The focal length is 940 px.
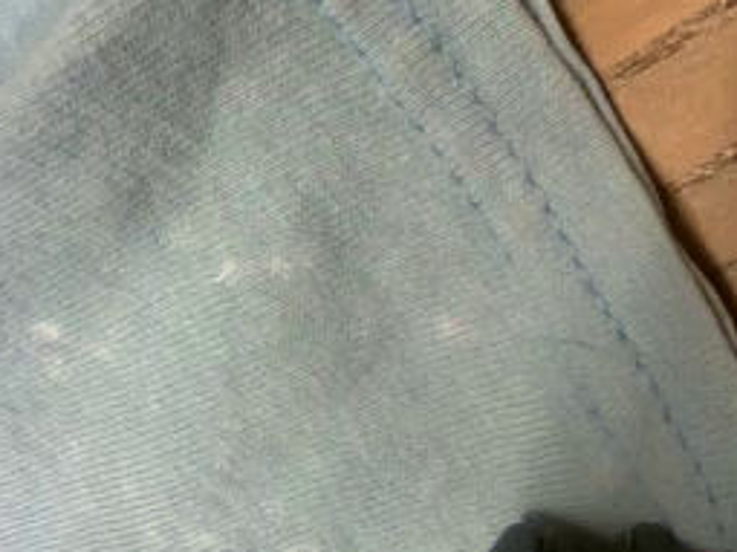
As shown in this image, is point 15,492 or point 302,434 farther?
point 15,492

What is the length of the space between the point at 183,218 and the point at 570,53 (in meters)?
0.05

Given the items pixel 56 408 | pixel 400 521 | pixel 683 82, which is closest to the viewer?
pixel 683 82

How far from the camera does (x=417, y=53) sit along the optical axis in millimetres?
94

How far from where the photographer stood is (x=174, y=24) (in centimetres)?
10.3

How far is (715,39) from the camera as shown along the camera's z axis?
8.2cm

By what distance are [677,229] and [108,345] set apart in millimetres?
68

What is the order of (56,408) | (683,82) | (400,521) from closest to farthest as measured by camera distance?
(683,82) → (400,521) → (56,408)

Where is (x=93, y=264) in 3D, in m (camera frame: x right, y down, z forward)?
(-0.030, -0.002, 0.117)

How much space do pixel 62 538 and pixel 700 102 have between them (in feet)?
0.32

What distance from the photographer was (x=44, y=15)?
117 mm

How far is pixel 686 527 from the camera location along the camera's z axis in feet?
0.29

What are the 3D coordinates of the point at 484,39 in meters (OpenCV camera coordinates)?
(0.011, -0.023, 0.091)

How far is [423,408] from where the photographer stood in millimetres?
101

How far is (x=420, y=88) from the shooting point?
0.309 feet

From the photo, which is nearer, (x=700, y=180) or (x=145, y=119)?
(x=700, y=180)

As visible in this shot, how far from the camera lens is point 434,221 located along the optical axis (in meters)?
0.10

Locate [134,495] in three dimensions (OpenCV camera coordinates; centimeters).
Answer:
(-2.7, 2.6, 12.3)

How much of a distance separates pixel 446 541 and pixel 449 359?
0.067 ft

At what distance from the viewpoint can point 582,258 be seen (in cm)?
9.0

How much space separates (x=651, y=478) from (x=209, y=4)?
6.6 centimetres

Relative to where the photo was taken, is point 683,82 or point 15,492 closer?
point 683,82
